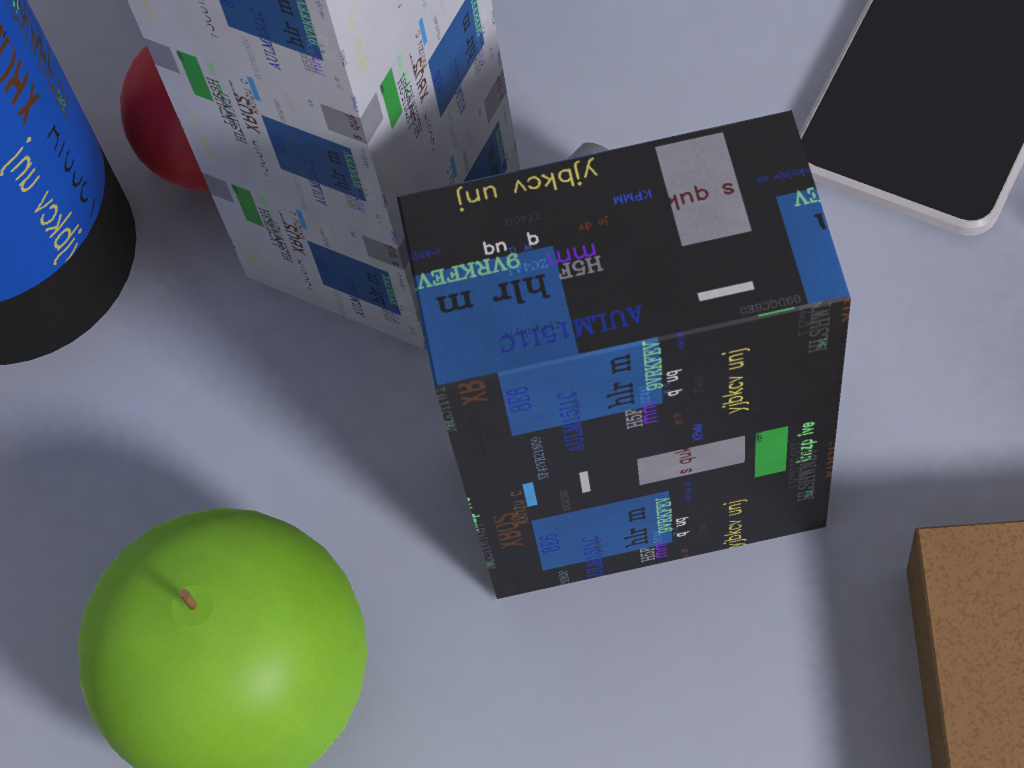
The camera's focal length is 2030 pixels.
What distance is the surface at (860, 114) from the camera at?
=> 693 mm
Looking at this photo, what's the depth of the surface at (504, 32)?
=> 733 mm
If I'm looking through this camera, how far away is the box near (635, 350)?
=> 505 mm
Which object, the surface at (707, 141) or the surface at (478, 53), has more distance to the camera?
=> the surface at (478, 53)
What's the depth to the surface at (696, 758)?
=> 608 mm
